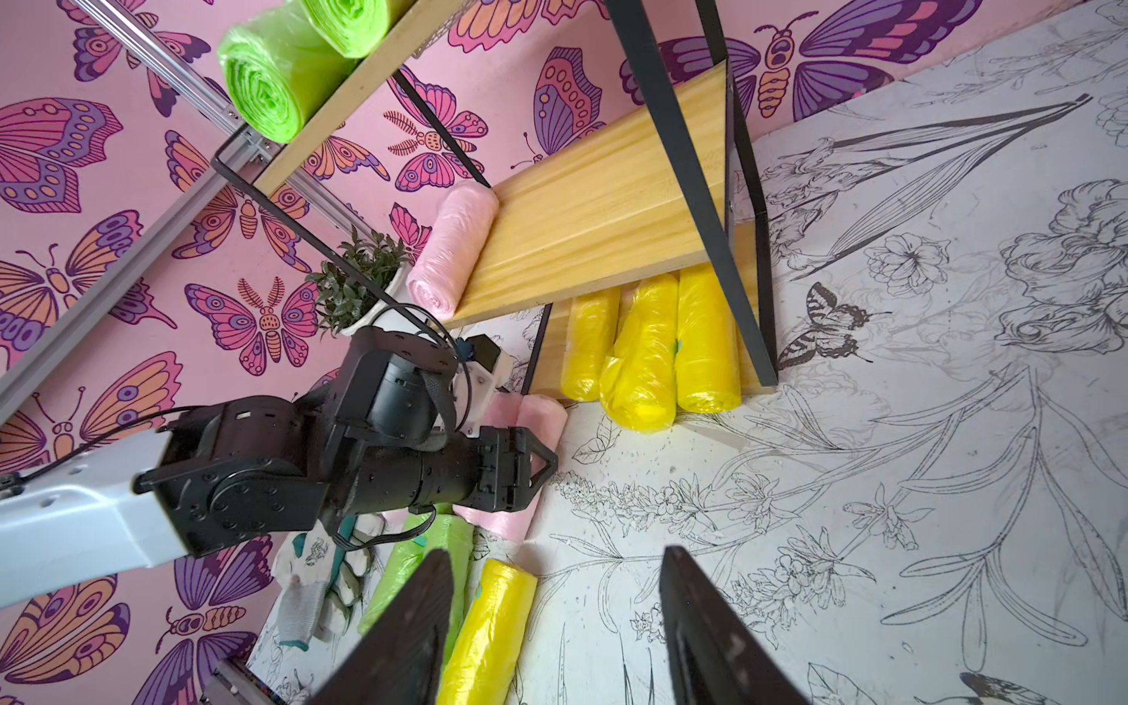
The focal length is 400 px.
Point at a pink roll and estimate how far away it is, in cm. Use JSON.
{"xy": [460, 231], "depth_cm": 37.8}
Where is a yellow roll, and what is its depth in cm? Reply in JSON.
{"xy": [487, 650], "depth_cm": 33.0}
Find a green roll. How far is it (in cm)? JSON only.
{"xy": [284, 69], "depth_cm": 22.0}
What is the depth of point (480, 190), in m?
0.406
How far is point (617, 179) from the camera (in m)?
0.332
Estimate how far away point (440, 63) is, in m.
0.576
